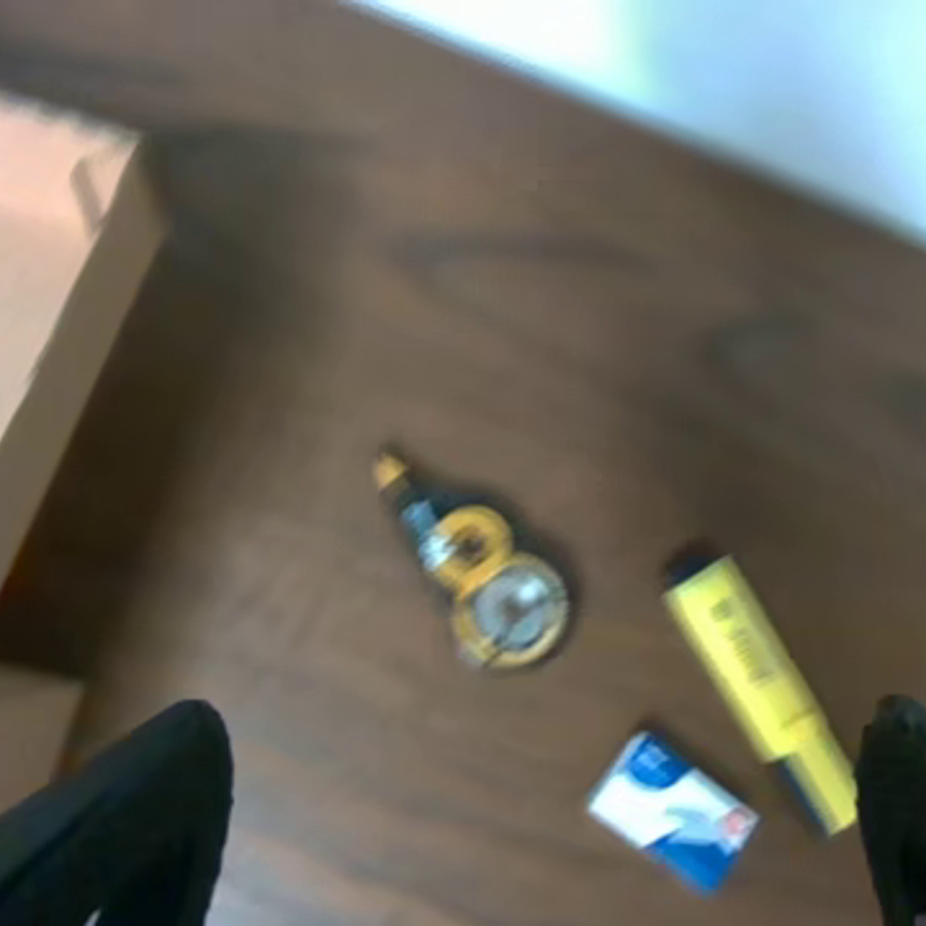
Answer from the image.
teleop here, will the box at (659, 801) fit between the pads at 10 millimeters open?
Answer: No
Longest side of the box at (659, 801) — how long?
Answer: close to 54 millimeters
